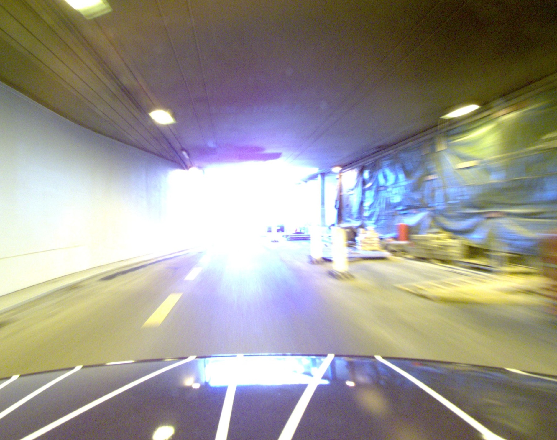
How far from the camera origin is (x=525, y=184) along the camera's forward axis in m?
7.41

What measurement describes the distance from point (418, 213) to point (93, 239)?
11.5m

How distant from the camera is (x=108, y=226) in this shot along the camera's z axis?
8387 millimetres

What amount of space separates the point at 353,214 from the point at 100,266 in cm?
1299

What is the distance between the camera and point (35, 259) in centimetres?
554

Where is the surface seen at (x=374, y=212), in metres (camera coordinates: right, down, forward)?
(4.50, -0.35, 13.95)

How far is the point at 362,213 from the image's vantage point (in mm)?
15090

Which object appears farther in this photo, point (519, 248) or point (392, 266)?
point (392, 266)

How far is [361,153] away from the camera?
511 inches

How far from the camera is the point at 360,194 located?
15.1m

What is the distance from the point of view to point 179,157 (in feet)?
36.8

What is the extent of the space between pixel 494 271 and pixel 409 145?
19.0 feet

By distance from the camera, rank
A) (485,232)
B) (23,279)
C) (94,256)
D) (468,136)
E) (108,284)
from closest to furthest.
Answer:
(23,279), (108,284), (94,256), (485,232), (468,136)

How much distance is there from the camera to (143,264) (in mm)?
9393

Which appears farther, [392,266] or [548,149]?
[392,266]

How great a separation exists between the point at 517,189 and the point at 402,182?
14.4 feet

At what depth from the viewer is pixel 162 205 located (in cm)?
1174

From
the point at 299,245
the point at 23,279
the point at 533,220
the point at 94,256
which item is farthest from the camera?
the point at 299,245

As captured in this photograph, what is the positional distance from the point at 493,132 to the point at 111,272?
1166cm

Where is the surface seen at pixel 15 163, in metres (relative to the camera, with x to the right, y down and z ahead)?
(-5.65, -1.21, 5.00)

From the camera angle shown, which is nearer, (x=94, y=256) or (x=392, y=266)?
(x=94, y=256)

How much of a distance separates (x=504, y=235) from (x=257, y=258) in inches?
294

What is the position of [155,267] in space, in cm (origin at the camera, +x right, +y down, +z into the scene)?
(-445, 170, 907)
